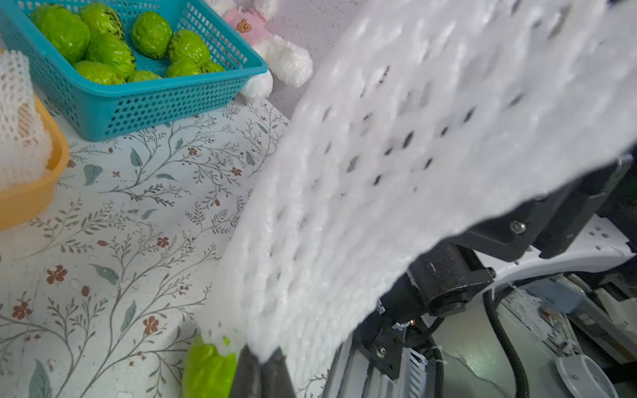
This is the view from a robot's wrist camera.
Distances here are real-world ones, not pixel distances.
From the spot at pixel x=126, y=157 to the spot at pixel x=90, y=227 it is 10.7 centimetres.
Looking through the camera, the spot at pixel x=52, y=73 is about 25.8 centimetres away.
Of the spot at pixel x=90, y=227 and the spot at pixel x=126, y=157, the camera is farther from the spot at pixel x=126, y=157.
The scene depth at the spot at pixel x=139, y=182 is 33.4 centimetres.
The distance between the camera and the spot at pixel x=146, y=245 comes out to 29.7 centimetres.
